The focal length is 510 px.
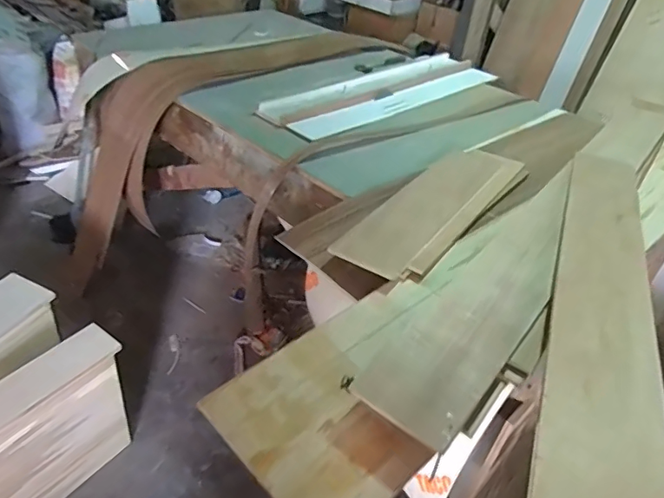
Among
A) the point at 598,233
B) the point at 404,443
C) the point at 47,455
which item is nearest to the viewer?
the point at 404,443

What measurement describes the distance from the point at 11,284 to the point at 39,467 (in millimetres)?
559

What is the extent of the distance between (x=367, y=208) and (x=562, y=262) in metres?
0.481

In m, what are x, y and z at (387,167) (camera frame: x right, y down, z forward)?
(0.222, -0.332, 2.099)

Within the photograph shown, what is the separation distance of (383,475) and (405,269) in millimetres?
489

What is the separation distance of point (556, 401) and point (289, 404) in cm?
41.7

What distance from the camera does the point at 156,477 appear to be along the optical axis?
1627 millimetres

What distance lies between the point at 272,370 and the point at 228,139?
1.090 meters

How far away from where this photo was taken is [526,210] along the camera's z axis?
55.16 inches

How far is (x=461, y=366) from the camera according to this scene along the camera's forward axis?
87.1 centimetres

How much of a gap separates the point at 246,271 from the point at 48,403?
122.4cm

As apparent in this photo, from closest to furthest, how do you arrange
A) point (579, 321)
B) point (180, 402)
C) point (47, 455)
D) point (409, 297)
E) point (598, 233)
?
1. point (579, 321)
2. point (409, 297)
3. point (598, 233)
4. point (47, 455)
5. point (180, 402)

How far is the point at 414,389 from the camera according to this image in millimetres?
848

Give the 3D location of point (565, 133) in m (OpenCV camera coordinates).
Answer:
(0.863, -0.430, 1.967)

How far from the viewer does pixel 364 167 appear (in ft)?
6.772

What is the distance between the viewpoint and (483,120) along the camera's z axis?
7.637ft

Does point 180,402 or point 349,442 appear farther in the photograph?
point 180,402

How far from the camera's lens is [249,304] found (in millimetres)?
2456

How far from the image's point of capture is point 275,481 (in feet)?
2.469

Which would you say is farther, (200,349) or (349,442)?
(200,349)

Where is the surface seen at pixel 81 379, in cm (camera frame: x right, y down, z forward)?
(-69.5, 36.2, 138.3)

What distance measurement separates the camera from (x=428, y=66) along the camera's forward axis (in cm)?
253.5

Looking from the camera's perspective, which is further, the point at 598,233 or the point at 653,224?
the point at 653,224
